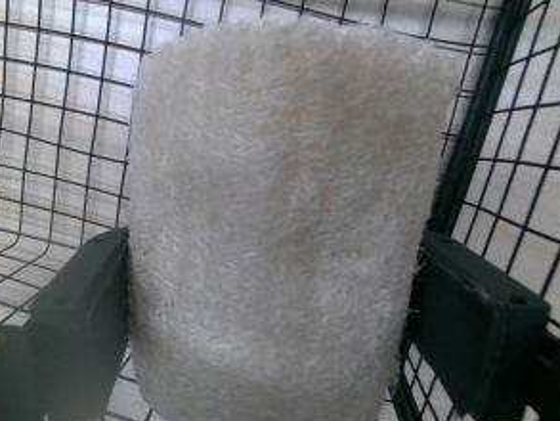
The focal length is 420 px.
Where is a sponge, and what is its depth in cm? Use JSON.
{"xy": [289, 110], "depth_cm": 5.8}
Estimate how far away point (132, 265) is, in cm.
8.1
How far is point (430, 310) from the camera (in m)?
0.085
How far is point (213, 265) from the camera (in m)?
0.068
